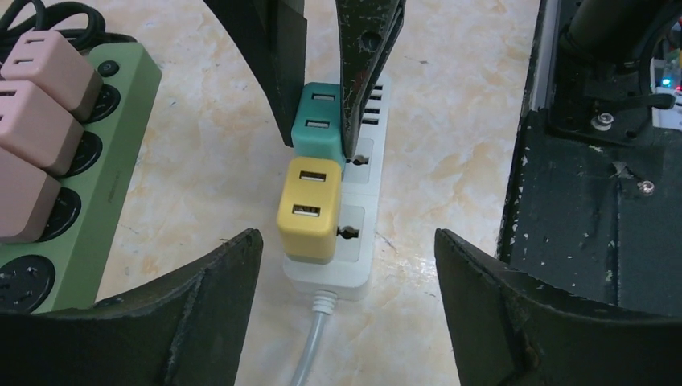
Judging by the image, which way, down or up, should the mustard-yellow USB plug at column 311, row 193 go to reach the white power strip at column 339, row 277? -> down
If the robot picked up the mustard-yellow USB plug at column 311, row 193 and carried it over to the adjacent teal plug at column 316, row 130, would it move up or down in the image? -> up
For lining up with the mustard-yellow USB plug at column 311, row 193, which lateral direction is correct for the gripper? -> left
For the gripper to distance itself from the adjacent teal plug at column 316, row 130, does it need to move left or right? -> right
